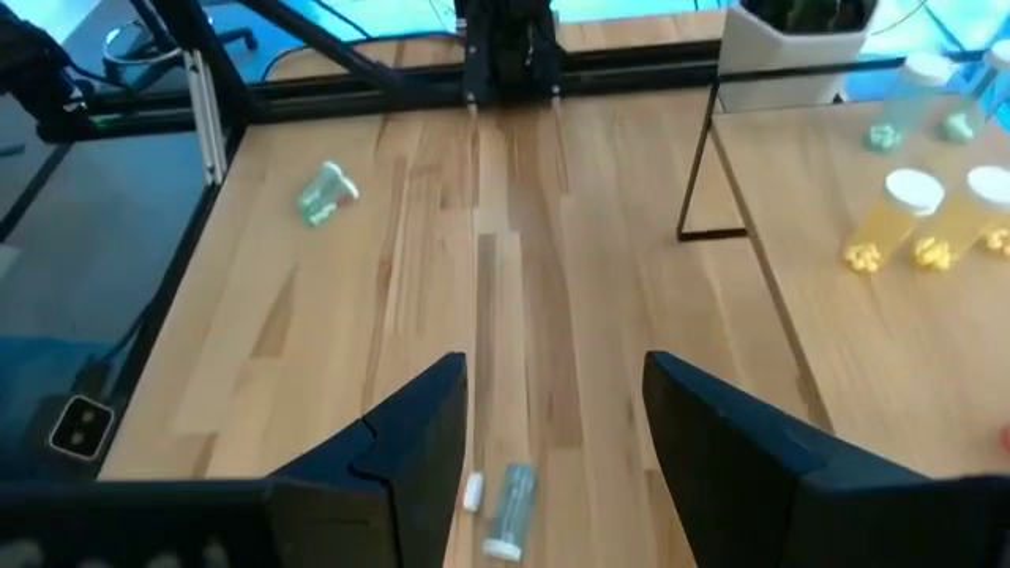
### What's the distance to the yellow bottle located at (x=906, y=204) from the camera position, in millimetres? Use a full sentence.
The depth of the yellow bottle located at (x=906, y=204) is 256 millimetres.

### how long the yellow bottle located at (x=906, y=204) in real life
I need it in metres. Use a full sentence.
The physical length of the yellow bottle located at (x=906, y=204) comes to roughly 0.063 metres.

